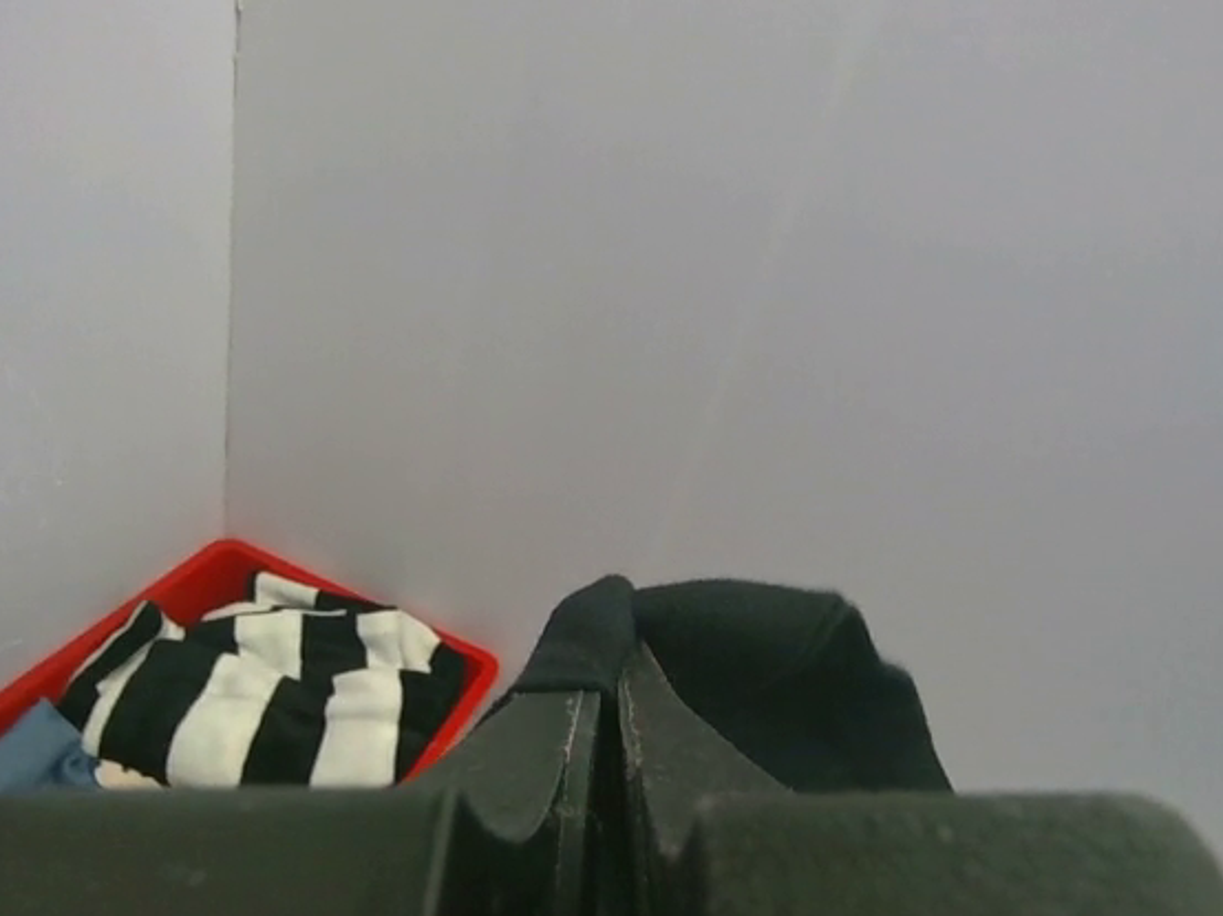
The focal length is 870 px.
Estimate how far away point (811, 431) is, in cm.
58.1
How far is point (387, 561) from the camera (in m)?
0.757
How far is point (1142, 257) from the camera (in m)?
0.476
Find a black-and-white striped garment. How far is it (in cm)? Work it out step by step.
Pixel: (294, 685)
Opposite edges: (71, 683), (464, 677)
Apparent span = √((464 − 71)² + (683 − 677)²) = 393 px
Real span ≈ 29.5 cm
Depth = focal length × real span ÷ apparent span = 870 × 29.5 ÷ 393 = 65.3 cm
